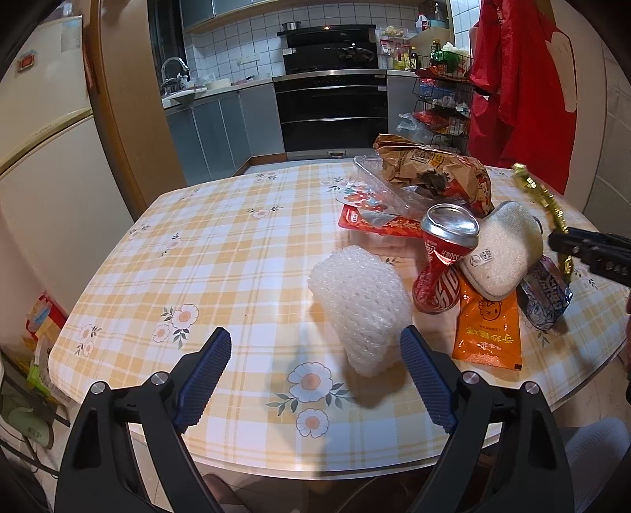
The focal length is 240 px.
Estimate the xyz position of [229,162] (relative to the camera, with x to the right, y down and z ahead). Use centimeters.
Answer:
(-63.9, -75.7, 165.6)

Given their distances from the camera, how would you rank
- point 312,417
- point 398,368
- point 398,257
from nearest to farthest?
point 312,417 < point 398,368 < point 398,257

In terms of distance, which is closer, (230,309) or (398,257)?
(230,309)

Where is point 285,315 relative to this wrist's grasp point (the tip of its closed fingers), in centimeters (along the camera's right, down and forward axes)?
(-3.0, 2.1, 12.0)

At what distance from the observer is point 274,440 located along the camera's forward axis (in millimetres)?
155

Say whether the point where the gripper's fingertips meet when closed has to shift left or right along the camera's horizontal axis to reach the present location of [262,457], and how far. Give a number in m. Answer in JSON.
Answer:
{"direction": "left", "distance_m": 0.041}

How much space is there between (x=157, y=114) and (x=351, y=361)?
1166mm

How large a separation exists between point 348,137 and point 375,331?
6.648ft

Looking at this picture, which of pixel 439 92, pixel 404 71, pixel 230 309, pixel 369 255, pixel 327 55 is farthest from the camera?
pixel 327 55

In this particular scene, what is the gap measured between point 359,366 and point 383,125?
2.042 metres

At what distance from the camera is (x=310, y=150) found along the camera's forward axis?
1967mm

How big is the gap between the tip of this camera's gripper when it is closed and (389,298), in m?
0.082

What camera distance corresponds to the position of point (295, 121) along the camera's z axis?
5.868 feet

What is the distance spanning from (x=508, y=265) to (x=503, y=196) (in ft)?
1.061

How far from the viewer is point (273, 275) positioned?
29.6 cm

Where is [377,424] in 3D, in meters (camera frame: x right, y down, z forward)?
(0.051, 0.129, 0.157)

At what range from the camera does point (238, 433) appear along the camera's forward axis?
0.160 meters

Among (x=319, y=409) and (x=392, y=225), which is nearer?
(x=319, y=409)

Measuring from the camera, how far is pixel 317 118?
1.761 metres

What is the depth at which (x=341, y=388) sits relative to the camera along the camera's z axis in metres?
0.186

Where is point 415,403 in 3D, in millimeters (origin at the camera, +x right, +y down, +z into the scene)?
(84, 118, 165)

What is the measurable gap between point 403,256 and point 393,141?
5.69 inches

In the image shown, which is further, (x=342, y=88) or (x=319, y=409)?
(x=342, y=88)

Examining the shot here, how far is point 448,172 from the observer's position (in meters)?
0.208

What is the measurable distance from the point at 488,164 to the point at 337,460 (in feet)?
3.277

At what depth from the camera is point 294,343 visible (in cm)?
22.5

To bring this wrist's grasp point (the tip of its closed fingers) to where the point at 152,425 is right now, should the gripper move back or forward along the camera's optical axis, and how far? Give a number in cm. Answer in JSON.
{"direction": "back", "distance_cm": 8.5}
